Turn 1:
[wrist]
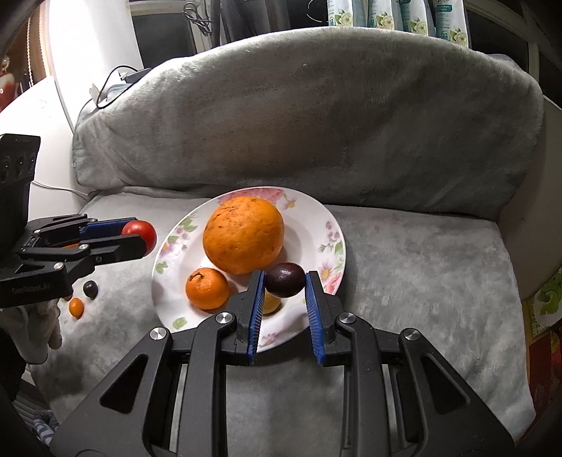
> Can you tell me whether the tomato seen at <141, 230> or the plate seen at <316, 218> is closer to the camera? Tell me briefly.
Going with the tomato.
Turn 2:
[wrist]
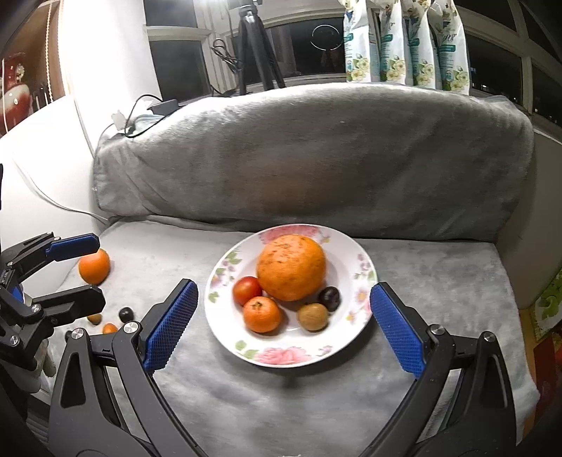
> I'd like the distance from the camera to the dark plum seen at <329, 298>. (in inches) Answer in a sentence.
I'd estimate 7.9 inches.
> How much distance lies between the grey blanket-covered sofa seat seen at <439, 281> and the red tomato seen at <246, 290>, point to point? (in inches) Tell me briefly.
Somewhere around 8.7 inches.
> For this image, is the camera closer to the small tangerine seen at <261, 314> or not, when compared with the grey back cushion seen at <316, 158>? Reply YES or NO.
YES
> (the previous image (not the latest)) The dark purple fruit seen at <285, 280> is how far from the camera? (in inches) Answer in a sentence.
The dark purple fruit seen at <285, 280> sits about 4.5 inches away.
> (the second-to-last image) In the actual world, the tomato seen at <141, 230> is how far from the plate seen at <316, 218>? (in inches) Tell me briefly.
Somewhere around 6.0 inches.
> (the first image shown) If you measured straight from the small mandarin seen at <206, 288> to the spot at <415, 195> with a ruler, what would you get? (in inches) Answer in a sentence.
They're about 8.8 inches apart.
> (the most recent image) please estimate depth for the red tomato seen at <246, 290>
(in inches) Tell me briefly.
Looks like 8.5 inches.
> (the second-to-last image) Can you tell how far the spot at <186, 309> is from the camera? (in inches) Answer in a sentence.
Its depth is about 6.4 inches.
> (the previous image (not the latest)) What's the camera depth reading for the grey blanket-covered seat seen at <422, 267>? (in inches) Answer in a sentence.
I'd say 6.6 inches.
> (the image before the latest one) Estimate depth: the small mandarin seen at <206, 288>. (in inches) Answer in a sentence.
The camera is 6.2 inches from the small mandarin seen at <206, 288>.
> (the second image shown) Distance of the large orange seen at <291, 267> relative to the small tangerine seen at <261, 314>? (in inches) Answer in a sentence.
They're about 2.0 inches apart.
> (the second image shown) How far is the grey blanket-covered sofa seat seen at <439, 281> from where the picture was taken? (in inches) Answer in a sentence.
Its depth is about 7.7 inches.
